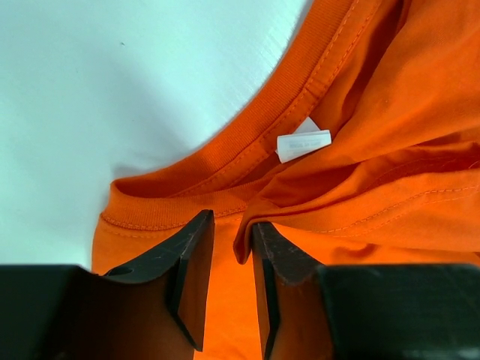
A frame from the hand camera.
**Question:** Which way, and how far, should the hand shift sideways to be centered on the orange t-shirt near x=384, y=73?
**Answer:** Looks like 68 millimetres to the right.

